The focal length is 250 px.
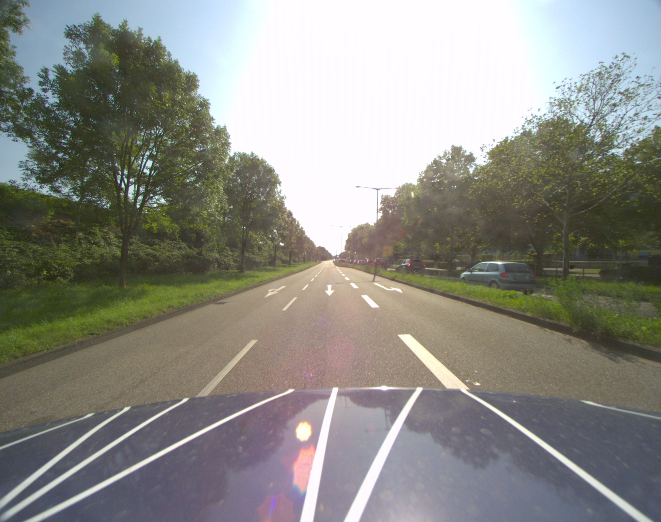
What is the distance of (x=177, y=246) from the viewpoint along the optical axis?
74.8 ft

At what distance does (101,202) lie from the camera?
8407 mm

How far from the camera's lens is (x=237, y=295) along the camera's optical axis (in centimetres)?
1240

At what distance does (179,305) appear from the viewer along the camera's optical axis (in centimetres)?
832

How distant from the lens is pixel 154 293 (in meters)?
10.9

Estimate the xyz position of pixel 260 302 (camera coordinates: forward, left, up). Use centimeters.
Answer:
(1036, 289, -174)

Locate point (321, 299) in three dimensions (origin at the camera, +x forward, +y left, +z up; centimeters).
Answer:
(1082, 38, -169)

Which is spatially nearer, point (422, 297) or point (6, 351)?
point (6, 351)

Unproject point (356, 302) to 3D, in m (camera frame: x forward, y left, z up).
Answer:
(9.87, -1.03, -1.65)

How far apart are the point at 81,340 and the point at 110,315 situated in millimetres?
1870

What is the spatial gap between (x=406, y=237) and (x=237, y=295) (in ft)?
126

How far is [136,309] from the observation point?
7.85 m

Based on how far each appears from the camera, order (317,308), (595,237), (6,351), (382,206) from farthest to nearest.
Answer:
(382,206), (595,237), (317,308), (6,351)

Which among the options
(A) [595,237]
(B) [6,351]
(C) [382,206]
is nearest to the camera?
(B) [6,351]

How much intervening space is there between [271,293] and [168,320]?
20.2 ft

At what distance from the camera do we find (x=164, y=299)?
942 cm

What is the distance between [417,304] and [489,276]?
15.7ft

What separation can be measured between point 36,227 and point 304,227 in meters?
41.8

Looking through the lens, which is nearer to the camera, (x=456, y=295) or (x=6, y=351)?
(x=6, y=351)

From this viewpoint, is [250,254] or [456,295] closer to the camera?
[456,295]

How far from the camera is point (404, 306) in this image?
866cm

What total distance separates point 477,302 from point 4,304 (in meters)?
13.9

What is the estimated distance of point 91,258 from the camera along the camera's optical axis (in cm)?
1411
